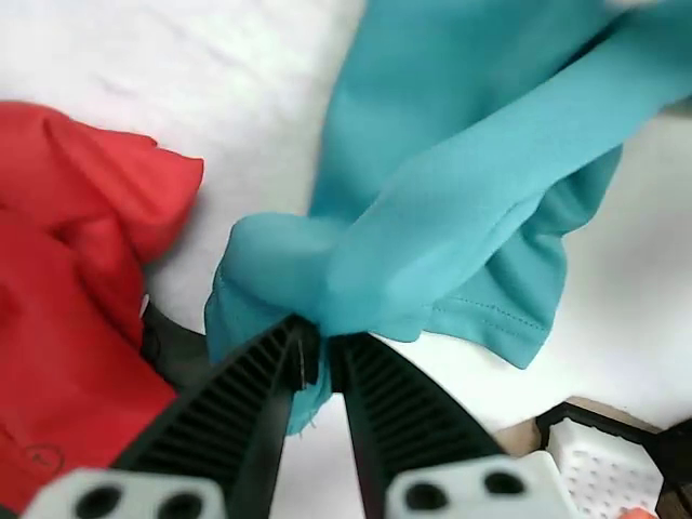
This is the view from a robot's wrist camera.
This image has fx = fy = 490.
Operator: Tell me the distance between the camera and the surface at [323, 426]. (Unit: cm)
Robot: Approx. 23.6 centimeters
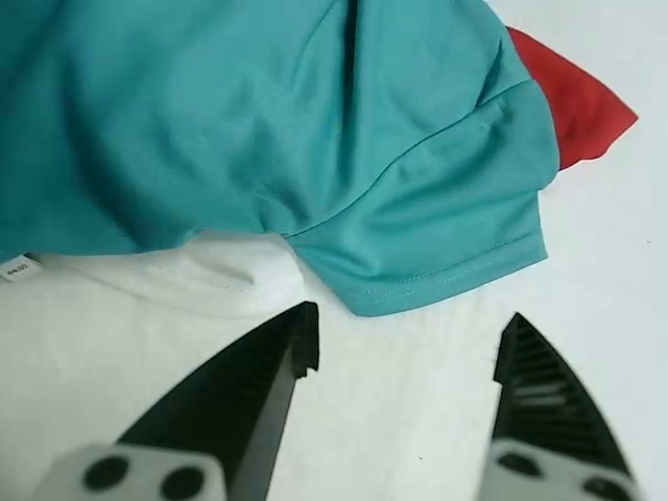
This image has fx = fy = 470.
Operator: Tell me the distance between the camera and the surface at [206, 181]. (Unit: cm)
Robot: Approx. 18.9 centimeters
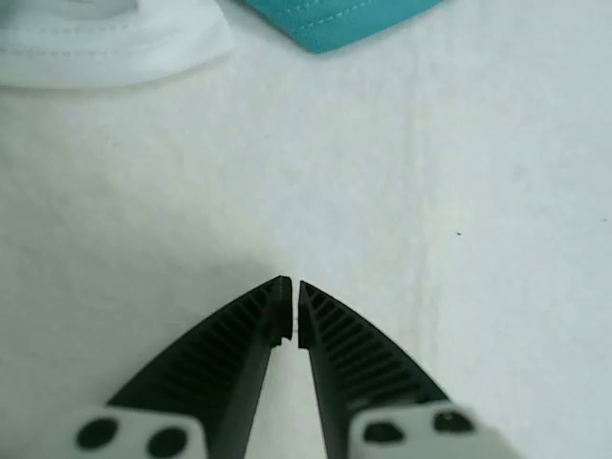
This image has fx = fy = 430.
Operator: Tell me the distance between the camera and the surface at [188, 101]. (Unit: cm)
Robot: Approx. 13.4 centimeters
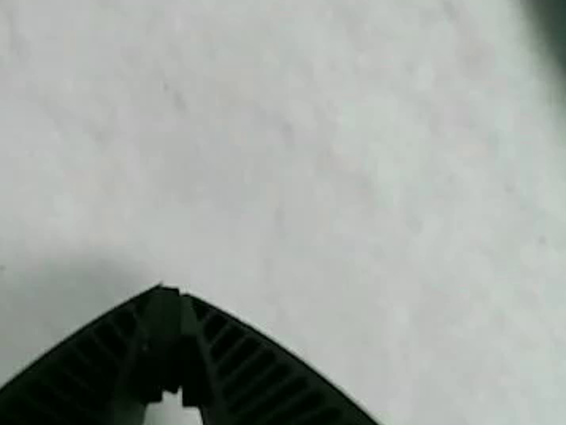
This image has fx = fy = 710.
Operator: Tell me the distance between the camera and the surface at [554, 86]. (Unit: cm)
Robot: Approx. 14.9 centimeters
